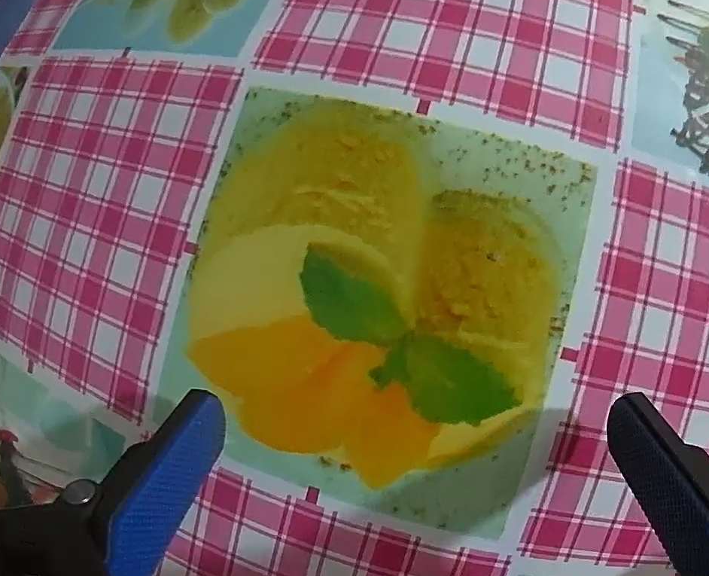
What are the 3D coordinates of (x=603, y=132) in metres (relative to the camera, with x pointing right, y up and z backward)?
(0.075, 0.047, -0.120)

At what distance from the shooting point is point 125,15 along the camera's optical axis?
0.519 ft

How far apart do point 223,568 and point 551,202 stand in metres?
0.155

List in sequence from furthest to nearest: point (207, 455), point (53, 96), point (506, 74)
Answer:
point (53, 96), point (506, 74), point (207, 455)

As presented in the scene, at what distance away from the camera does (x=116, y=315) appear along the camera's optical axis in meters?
0.145

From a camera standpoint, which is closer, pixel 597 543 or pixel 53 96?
pixel 597 543

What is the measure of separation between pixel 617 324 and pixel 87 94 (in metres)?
0.211

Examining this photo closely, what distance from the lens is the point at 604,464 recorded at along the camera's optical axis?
0.370 feet

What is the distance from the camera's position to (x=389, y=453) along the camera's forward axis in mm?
125

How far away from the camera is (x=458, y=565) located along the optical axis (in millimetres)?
117

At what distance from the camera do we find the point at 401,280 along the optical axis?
12.8 centimetres

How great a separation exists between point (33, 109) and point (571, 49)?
0.224 metres

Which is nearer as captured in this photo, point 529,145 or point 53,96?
point 529,145

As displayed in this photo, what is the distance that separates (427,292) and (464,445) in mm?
44

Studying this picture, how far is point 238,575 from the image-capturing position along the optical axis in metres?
0.128

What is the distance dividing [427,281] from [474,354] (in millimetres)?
24

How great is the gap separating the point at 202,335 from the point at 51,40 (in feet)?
0.561

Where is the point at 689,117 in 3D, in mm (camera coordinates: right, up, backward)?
(108, 55, -115)

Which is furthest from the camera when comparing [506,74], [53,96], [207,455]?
[53,96]

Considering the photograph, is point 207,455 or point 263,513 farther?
point 263,513

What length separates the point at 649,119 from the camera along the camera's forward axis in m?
0.117

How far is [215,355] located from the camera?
137mm

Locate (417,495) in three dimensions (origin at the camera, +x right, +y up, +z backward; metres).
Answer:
(0.016, -0.059, -0.122)
